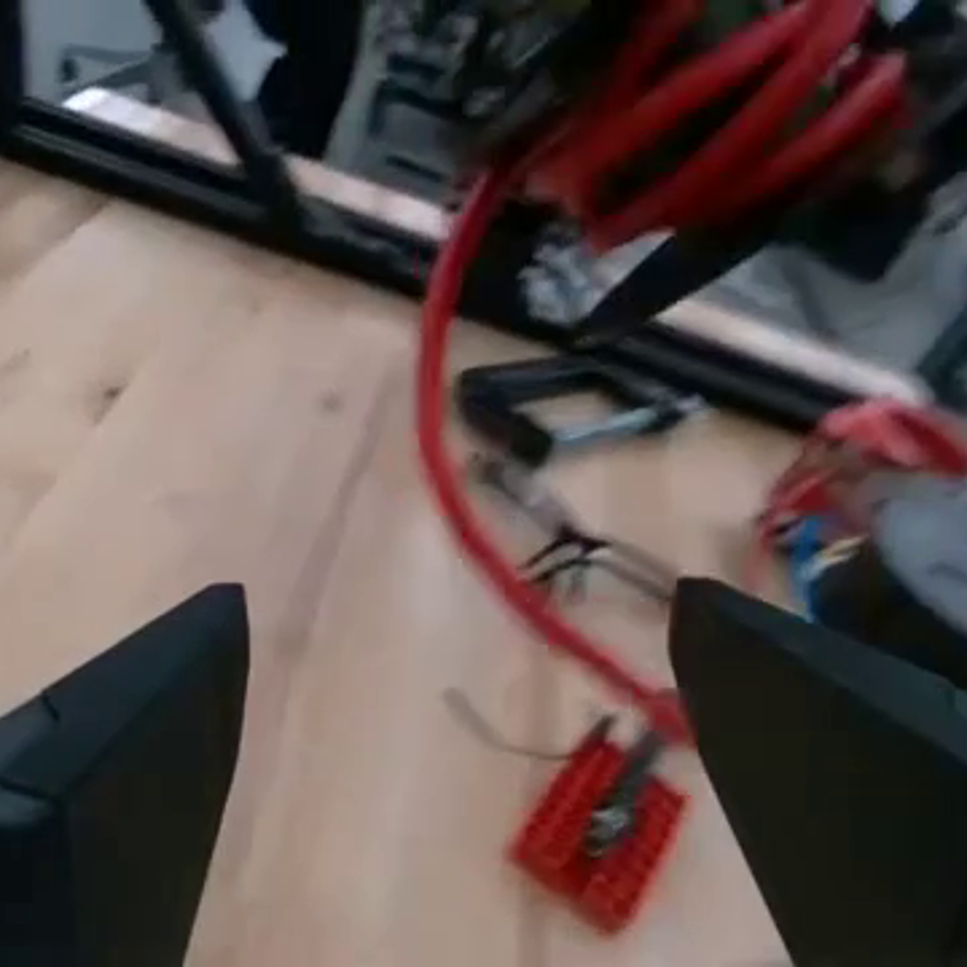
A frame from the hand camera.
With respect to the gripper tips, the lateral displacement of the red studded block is sixty-six millimetres right.
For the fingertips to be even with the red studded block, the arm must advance one hundred thirty millimetres.
